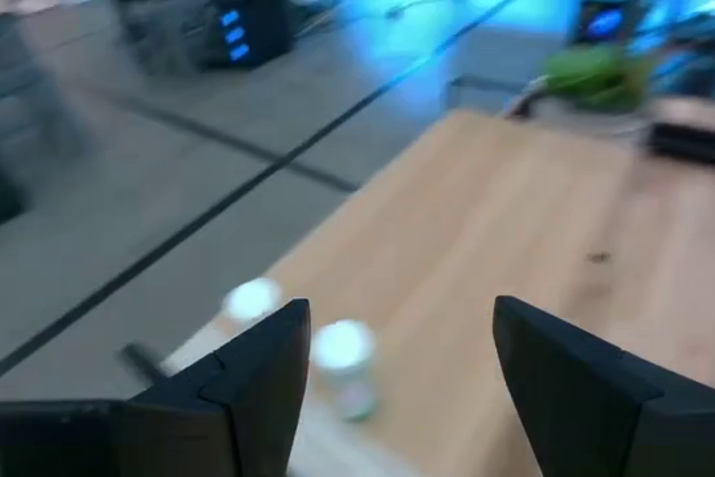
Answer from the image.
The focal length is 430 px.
The straight-line distance between the gripper tips and the small bottle near (344, 343) is 102 millimeters.
